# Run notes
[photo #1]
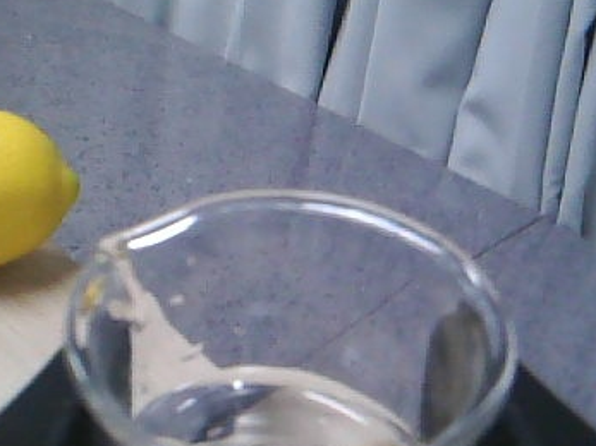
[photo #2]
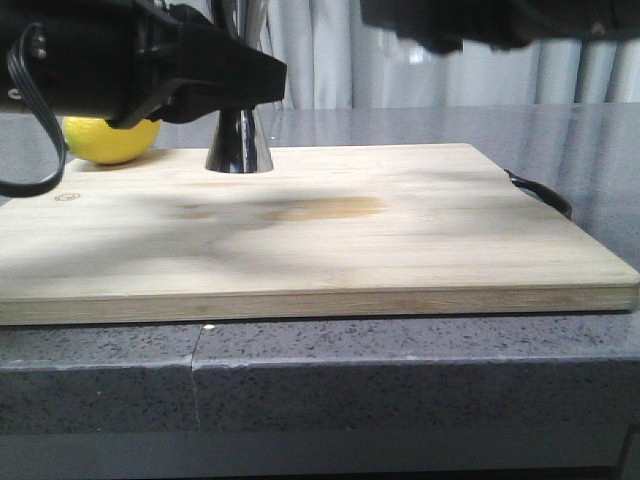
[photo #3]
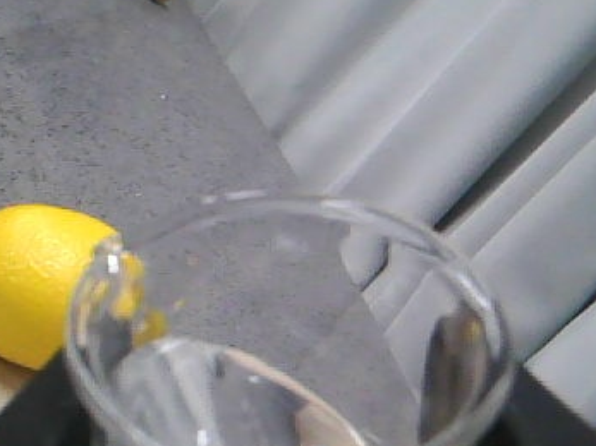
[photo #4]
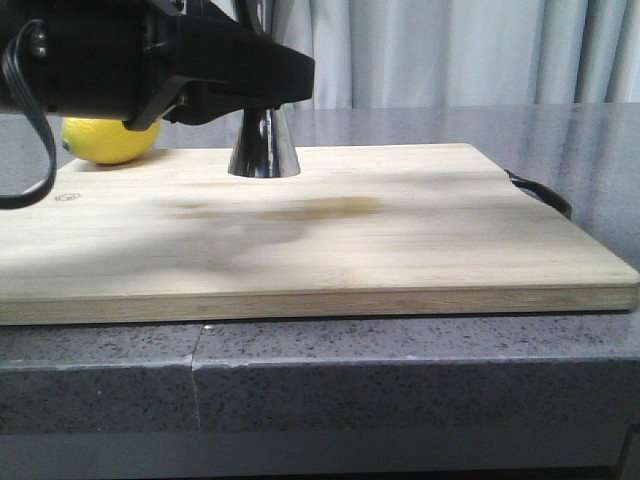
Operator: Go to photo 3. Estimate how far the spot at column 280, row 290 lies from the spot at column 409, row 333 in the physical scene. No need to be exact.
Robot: I'd say 0.02 metres.
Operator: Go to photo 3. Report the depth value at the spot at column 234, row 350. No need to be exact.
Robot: Close to 0.12 metres.
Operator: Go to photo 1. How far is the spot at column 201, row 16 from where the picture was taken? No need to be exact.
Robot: The depth is 0.75 metres.
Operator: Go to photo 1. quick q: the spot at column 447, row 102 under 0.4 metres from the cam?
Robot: no
